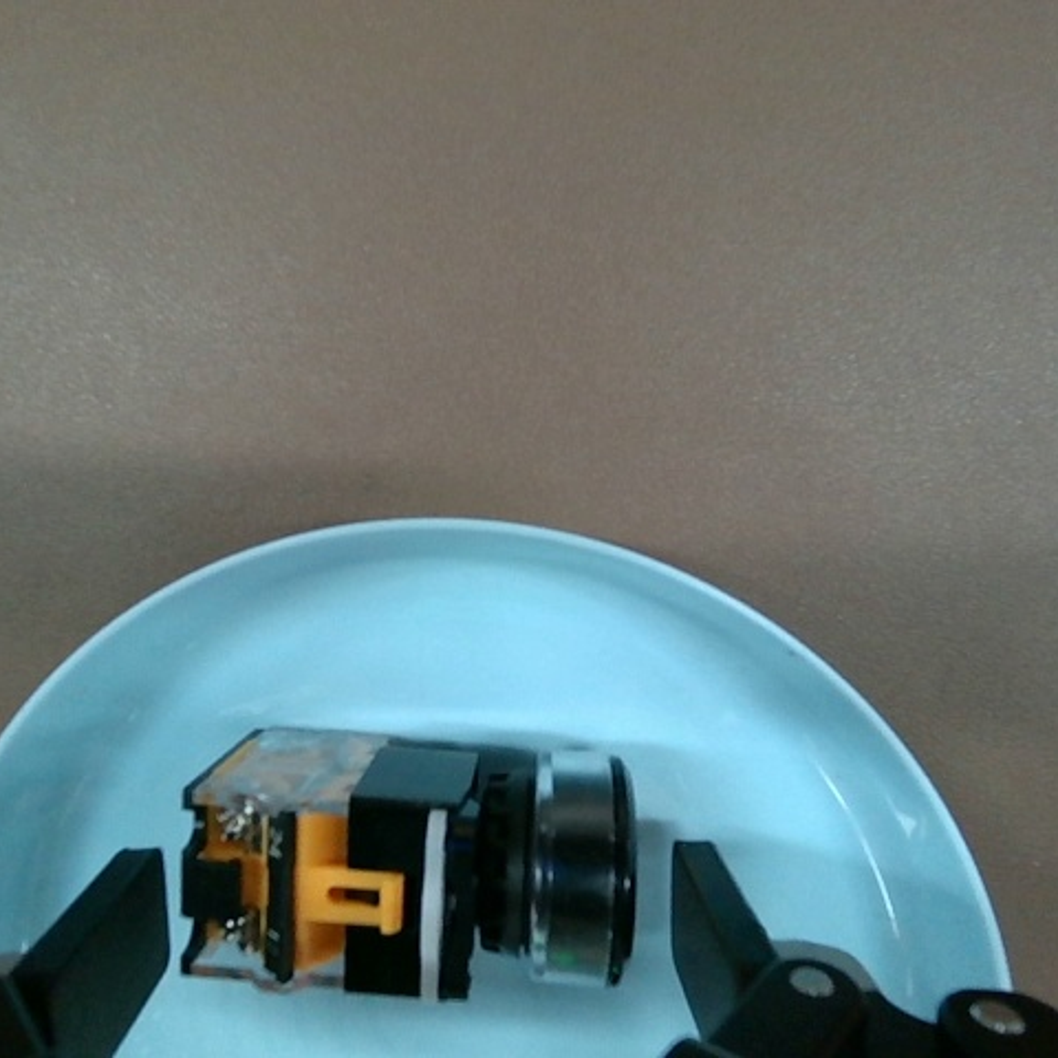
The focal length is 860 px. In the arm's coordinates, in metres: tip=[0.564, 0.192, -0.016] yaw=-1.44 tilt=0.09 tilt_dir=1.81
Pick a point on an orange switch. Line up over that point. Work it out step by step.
Orange switch: pixel (406, 871)
Where the gripper would land: (425, 861)
Gap right in the picture ≈ 0.003 m
Gap up in the picture ≈ 0.019 m
Picture right, in the arm's axes = (cos(yaw), sin(yaw)) = (cos(-1.44), sin(-1.44)) = (0.130, -0.991)
Picture up, in the arm's axes = (-sin(yaw), cos(yaw)) = (0.991, 0.130)
Move = gap right × picture right + gap up × picture up = 0.003 × (0.130, -0.991) + 0.019 × (0.991, 0.130) = (0.019, -0.001) m
Target = tip + move = (0.564, 0.192) + (0.019, -0.001) = (0.583, 0.191) m
Length of the move = √(0.019² + (-0.001)²) = 0.019 m
Already lined up (within 0.02 m)? 0.019 < 0.02, so yes
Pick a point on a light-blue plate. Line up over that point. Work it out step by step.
Light-blue plate: pixel (428, 620)
Where the gripper would land: (425, 861)
Gap right in the picture ≈ 0.002 m
Gap up in the picture ≈ 0.048 m
Picture right, in the arm's axes = (cos(yaw), sin(yaw)) = (cos(-1.44), sin(-1.44)) = (0.130, -0.991)
Picture up, in the arm's axes = (-sin(yaw), cos(yaw)) = (0.991, 0.130)
Move = gap right × picture right + gap up × picture up = 0.002 × (0.130, -0.991) + 0.048 × (0.991, 0.130) = (0.048, 0.004) m
Target = tip + move = (0.564, 0.192) + (0.048, 0.004) = (0.612, 0.196) m
Length of the move = √(0.048² + 0.004²) = 0.048 m
Already lined up (within 0.02 m)? 0.048 ≥ 0.02, so no
